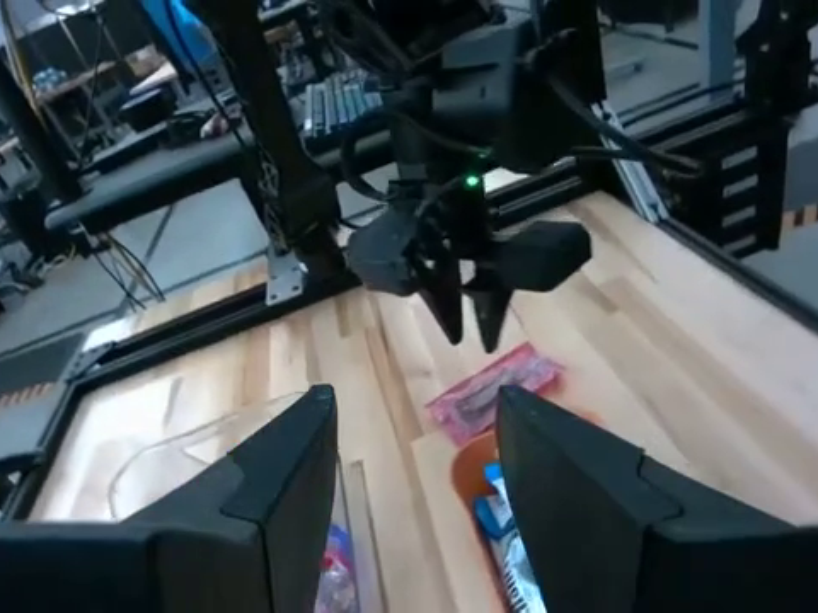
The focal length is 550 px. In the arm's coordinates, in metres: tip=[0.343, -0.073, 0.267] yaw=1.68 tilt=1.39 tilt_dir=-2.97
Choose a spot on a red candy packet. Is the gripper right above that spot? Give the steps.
Red candy packet: pixel (462, 409)
Going straight down, the gripper lands: below the image
Gap right in the image ≈ -0.010 m
Gap up in the image ≈ 0.278 m
Image right, in the arm's axes = (cos(yaw), sin(yaw)) = (cos(1.68), sin(1.68)) = (-0.109, 0.994)
Image up, in the arm's axes = (-sin(yaw), cos(yaw)) = (-0.994, -0.109)
Move = gap right · image right + gap up · image up = -0.010 · (-0.109, 0.994) + 0.278 · (-0.994, -0.109) = (-0.275, -0.040) m
Goal = tip + move = (0.343, -0.073) + (-0.275, -0.040) = (0.068, -0.113) m
Length of the move = √((-0.275)² + (-0.040)²) = 0.278 m
Lined up (within 0.02 m)? 0.278 ≥ 0.02, so no
